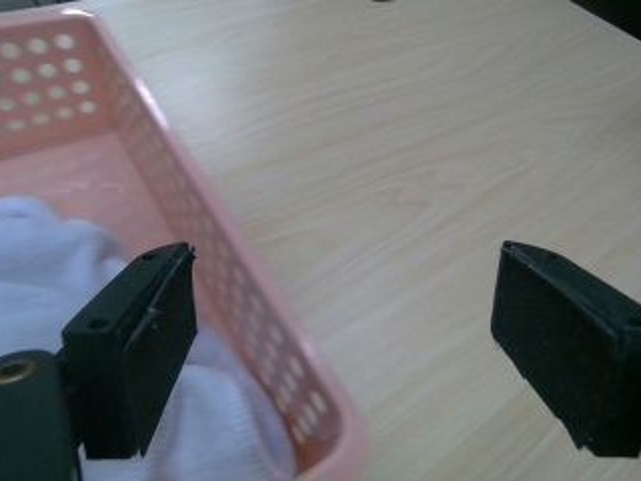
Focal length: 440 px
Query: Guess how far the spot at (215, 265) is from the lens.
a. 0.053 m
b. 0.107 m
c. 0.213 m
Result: c
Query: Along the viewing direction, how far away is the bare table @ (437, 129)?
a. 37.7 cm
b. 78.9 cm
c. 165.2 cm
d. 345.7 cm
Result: a
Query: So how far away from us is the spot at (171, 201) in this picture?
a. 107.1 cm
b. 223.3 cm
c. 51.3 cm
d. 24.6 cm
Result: d
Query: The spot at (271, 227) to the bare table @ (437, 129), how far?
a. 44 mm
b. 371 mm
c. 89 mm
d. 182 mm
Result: d
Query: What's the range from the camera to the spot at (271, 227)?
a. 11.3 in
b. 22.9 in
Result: a
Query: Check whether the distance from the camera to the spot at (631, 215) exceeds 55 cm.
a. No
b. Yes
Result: a
